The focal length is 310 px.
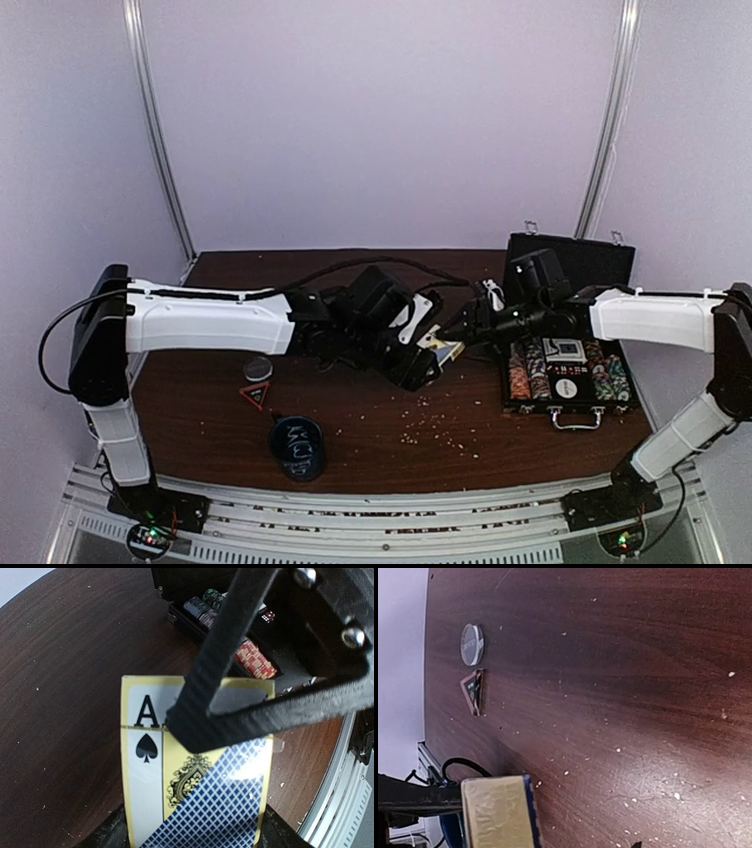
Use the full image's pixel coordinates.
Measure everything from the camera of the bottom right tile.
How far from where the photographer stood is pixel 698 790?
193mm

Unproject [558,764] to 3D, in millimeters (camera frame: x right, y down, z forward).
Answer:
(-6, 56, 306)

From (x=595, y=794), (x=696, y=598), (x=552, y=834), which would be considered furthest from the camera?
(x=552, y=834)

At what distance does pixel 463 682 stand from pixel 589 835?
0.302 meters

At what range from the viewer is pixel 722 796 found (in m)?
0.179

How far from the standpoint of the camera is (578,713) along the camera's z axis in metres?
0.279

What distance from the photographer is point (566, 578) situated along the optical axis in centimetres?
27.4

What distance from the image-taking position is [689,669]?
0.193 meters

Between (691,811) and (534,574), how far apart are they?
0.269 meters

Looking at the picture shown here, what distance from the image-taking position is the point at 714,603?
0.173 metres

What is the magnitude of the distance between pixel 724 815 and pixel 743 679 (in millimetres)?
86

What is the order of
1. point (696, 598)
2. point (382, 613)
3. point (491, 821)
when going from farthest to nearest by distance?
point (382, 613) → point (696, 598) → point (491, 821)

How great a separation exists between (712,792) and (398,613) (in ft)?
2.357

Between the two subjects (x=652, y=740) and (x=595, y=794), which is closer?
(x=652, y=740)

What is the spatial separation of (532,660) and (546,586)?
0.080 meters

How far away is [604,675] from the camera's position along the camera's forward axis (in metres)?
0.250

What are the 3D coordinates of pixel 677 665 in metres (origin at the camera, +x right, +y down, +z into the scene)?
(0.076, -0.028, 0.199)

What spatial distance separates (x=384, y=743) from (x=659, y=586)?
0.727m

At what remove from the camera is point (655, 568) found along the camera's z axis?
201 millimetres

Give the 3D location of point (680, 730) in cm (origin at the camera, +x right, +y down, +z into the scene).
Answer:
(7.8, 1.5, 20.2)

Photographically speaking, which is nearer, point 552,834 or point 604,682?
point 604,682

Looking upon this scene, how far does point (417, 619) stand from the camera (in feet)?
2.203

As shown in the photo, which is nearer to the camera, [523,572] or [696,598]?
[696,598]
